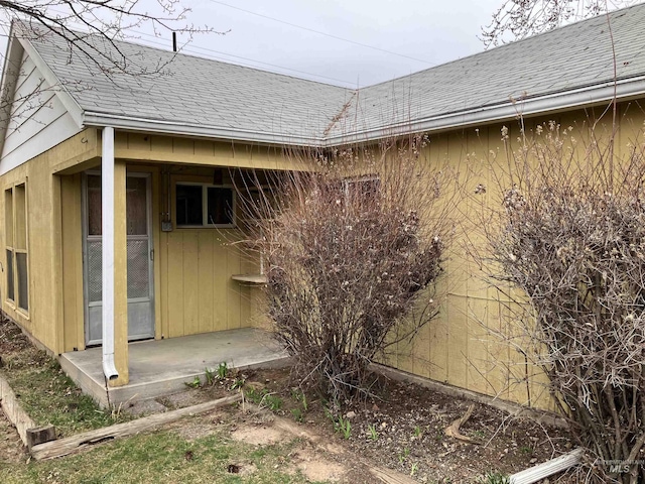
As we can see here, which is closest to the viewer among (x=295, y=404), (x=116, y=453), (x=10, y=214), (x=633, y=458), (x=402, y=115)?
(x=633, y=458)

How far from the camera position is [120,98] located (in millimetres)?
5250

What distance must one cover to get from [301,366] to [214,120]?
9.58 ft

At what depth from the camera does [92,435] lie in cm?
400

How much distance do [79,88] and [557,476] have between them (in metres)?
5.57

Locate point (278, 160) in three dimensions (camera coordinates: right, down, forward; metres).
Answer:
(-0.54, -1.00, 6.03)

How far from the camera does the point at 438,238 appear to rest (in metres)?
4.48

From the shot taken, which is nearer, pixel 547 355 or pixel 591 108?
pixel 547 355

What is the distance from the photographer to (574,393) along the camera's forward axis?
10.5ft

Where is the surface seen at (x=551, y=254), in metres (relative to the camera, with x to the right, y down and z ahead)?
(1.40, 0.08, 2.99)

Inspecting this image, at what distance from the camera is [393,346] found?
5.67 m

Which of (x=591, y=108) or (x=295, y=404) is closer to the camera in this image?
(x=591, y=108)

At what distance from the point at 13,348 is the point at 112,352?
3669 mm

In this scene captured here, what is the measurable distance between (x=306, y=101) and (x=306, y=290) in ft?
15.7

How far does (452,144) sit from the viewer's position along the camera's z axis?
503cm

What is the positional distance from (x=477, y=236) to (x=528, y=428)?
1746mm

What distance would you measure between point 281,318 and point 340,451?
50.2 inches

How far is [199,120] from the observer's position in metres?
5.35

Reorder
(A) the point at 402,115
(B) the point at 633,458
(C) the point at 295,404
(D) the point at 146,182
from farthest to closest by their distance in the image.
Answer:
(D) the point at 146,182 > (A) the point at 402,115 > (C) the point at 295,404 > (B) the point at 633,458

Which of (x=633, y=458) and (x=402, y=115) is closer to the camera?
(x=633, y=458)

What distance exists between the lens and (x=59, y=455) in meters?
3.82

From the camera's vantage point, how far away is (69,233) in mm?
6258

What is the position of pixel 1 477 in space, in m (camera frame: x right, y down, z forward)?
(-2.34, 1.72, 3.57)
